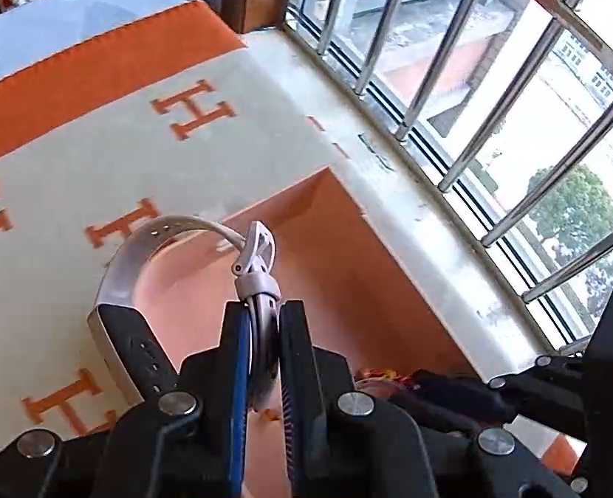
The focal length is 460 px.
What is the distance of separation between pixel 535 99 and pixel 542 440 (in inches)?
16.87

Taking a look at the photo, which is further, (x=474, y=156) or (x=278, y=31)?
(x=278, y=31)

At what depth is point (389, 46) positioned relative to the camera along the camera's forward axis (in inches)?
28.43

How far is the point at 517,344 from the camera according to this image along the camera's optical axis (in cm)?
67.6

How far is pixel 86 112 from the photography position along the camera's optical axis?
290 mm

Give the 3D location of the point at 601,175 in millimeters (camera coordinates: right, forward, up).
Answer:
(374, 479, 81)

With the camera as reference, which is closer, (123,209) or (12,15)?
(123,209)

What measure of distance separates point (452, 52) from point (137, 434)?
0.648 metres

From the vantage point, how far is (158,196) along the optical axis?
10.82 inches

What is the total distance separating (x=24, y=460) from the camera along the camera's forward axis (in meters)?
0.059

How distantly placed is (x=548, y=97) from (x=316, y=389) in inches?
21.57

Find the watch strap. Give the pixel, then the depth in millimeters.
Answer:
[255, 285], 120 millimeters

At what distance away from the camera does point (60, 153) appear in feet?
0.894

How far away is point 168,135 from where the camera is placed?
29.5cm

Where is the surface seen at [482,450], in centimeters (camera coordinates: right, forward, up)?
(3.1, 7.0, -3.5)

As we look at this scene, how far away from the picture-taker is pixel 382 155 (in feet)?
2.542

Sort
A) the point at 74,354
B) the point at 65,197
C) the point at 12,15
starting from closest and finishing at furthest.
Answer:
1. the point at 74,354
2. the point at 65,197
3. the point at 12,15

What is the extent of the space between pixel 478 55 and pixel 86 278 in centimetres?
58.9
